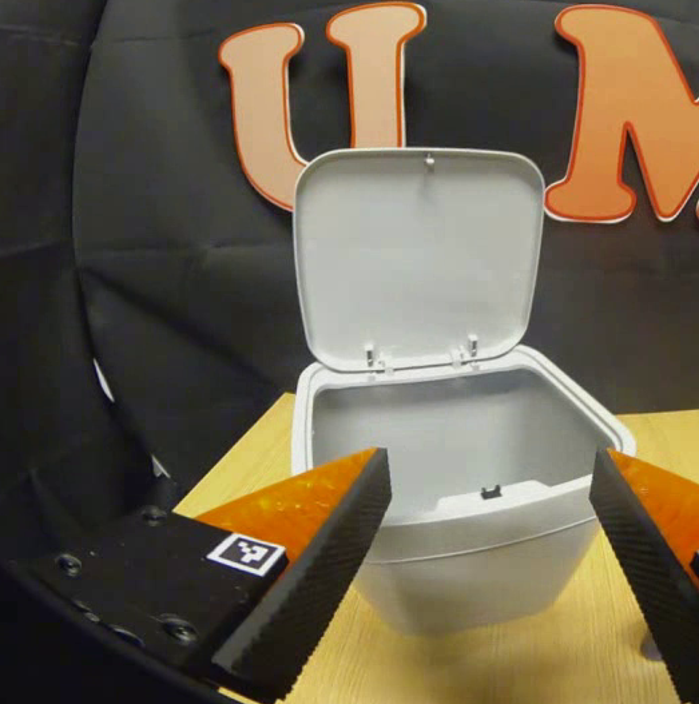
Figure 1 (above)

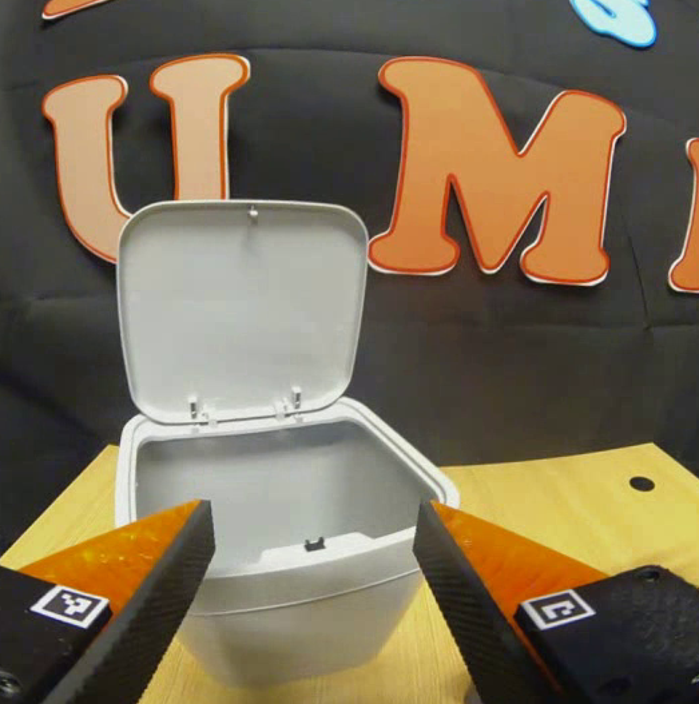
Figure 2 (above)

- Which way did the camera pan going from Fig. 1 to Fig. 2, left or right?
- Right
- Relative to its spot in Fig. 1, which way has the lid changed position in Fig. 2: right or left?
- Left
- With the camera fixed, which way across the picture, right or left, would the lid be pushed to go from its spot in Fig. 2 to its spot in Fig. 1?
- Right
